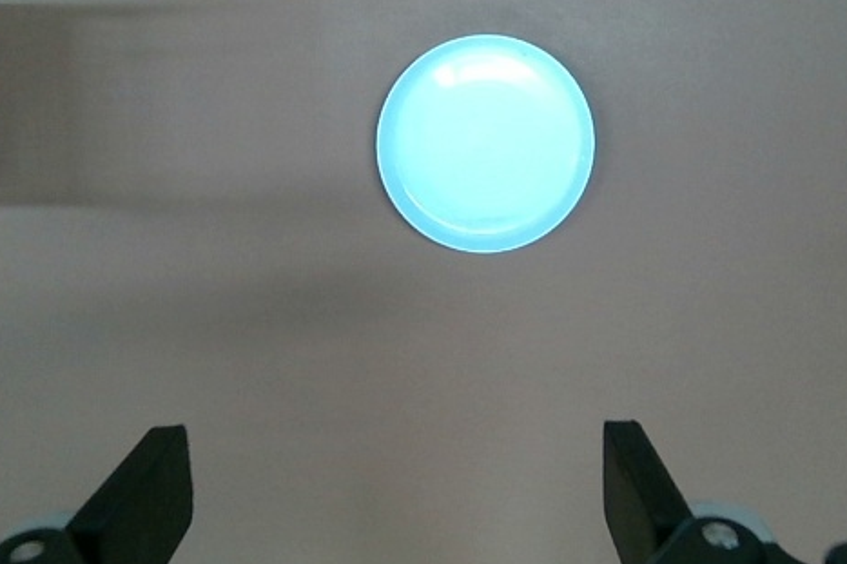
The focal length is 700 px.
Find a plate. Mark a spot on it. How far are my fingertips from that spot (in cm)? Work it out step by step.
Where the fingertips would meet: at (397, 436), depth ≈ 16.4 cm
Plate: at (485, 140), depth ≈ 60.7 cm
Forward = object depth - fingertip depth = 60.7 - 16.4 = 44.3 cm
Right of the fingertips ≈ 4.7 cm
Down from the fingertips ≈ -9.4 cm
Total distance = √(forward² + right² + down²) = √(44.3² + 4.7² + (-9.4)²) = 45.5 cm
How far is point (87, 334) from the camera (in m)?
0.619
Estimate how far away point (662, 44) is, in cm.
60.2
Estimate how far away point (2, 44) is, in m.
0.588
